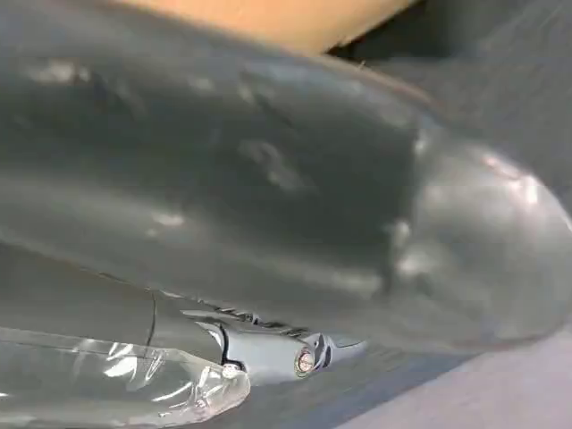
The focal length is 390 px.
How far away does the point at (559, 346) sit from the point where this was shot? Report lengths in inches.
60.3 in

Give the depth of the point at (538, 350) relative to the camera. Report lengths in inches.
58.8 in

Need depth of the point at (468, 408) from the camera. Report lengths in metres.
1.404 m

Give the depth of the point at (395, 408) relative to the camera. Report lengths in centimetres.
129.0 cm

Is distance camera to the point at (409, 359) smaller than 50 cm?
No

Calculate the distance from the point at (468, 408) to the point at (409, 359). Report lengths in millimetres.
354 mm

